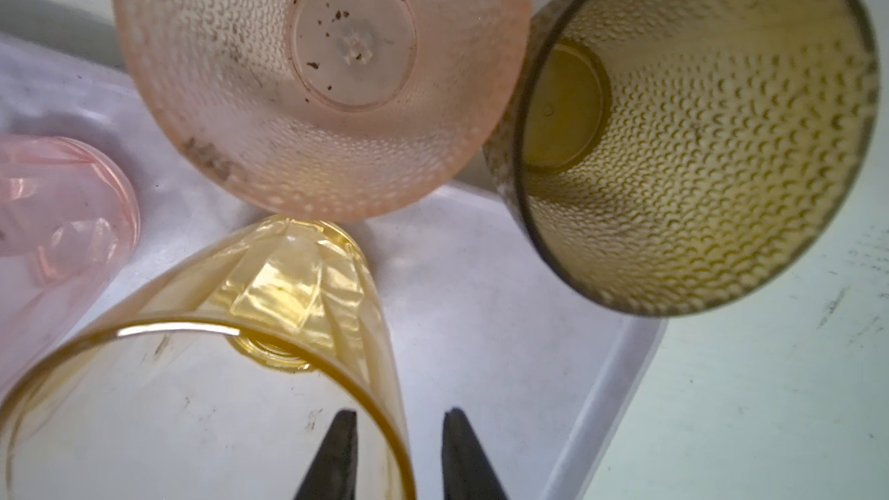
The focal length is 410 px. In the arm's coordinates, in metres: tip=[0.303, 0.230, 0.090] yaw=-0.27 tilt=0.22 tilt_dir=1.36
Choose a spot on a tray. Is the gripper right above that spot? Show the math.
Tray: at (510, 349)
Where the gripper would land: (397, 430)
Gap right in the image ≈ 0.049 m
Gap up in the image ≈ -0.033 m (measured in the arm's xy plane; from this camera angle, the point appears above the landing spot)
Image right, in the arm's axes = (cos(yaw), sin(yaw)) = (cos(-0.27), sin(-0.27)) = (0.964, -0.267)
Image up, in the arm's axes = (-sin(yaw), cos(yaw)) = (0.267, 0.964)
Move = gap right * image right + gap up * image up = 0.049 * (0.964, -0.267) + (-0.033) * (0.267, 0.964) = (0.038, -0.045) m
Goal = tip + move = (0.303, 0.230) + (0.038, -0.045) = (0.341, 0.185) m
Distance to move = sqrt(0.038^2 + (-0.045)^2) = 0.059 m
Lined up (within 0.02 m)? 0.059 >= 0.02, so no
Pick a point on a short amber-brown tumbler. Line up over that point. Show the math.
Short amber-brown tumbler: at (625, 176)
Where the gripper would land: (397, 430)
Gap right in the image ≈ 0.075 m
Gap up in the image ≈ 0.044 m
Image right, in the arm's axes = (cos(yaw), sin(yaw)) = (cos(-0.27), sin(-0.27)) = (0.964, -0.267)
Image up, in the arm's axes = (-sin(yaw), cos(yaw)) = (0.267, 0.964)
Move = gap right * image right + gap up * image up = 0.075 * (0.964, -0.267) + 0.044 * (0.267, 0.964) = (0.084, 0.022) m
Goal = tip + move = (0.303, 0.230) + (0.084, 0.022) = (0.387, 0.252) m
Distance to move = sqrt(0.084^2 + 0.022^2) = 0.087 m
Lined up before the move (within 0.02 m)? 0.087 >= 0.02, so no
